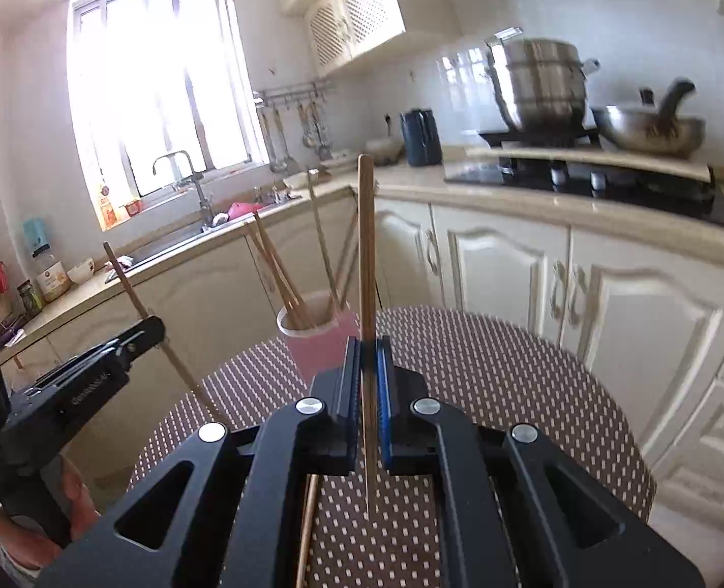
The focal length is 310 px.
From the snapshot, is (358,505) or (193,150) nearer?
(358,505)

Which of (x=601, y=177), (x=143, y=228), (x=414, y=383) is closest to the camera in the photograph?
(x=414, y=383)

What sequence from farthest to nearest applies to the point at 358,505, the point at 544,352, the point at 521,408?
1. the point at 544,352
2. the point at 521,408
3. the point at 358,505

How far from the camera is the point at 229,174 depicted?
142.4 cm

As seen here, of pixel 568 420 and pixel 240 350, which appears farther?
pixel 240 350

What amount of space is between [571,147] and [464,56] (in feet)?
2.636

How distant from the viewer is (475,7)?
791 millimetres

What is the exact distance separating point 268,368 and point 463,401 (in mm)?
282

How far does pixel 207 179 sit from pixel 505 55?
144.1 centimetres

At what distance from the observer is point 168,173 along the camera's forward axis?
51.30 inches

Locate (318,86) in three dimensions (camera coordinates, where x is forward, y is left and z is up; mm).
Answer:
(1436, 250, 1132)

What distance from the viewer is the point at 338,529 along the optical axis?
0.725 ft

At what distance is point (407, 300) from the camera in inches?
46.78

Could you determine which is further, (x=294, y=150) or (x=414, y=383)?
(x=294, y=150)

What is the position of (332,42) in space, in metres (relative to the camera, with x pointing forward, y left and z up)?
(1.171, 0.153, 1.224)

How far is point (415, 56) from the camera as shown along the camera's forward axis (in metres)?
1.195

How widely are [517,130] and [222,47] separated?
156.5 cm

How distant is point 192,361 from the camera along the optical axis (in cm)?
100.5

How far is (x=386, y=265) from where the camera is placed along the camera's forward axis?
1201 millimetres

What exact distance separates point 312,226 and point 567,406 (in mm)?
998

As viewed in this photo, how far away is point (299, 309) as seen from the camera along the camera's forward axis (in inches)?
14.10

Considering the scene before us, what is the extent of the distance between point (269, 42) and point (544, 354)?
181.8 cm

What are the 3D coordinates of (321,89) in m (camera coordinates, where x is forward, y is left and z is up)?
(1.450, 0.233, 1.119)
